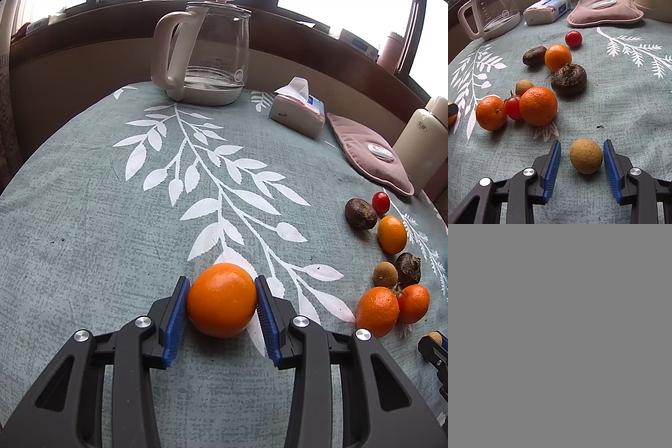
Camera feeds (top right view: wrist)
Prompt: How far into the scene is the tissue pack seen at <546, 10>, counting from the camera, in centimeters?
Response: 31.2 centimeters.

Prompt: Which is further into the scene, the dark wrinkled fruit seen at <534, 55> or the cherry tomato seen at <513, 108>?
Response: The dark wrinkled fruit.

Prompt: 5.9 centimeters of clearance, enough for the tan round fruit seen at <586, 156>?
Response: Yes.

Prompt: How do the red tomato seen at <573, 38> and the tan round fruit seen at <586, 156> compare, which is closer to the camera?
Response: The tan round fruit.

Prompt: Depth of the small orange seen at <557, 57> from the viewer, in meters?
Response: 0.183 meters.

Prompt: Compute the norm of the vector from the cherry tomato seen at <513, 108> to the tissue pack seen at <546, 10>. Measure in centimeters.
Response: 29.7 centimeters.

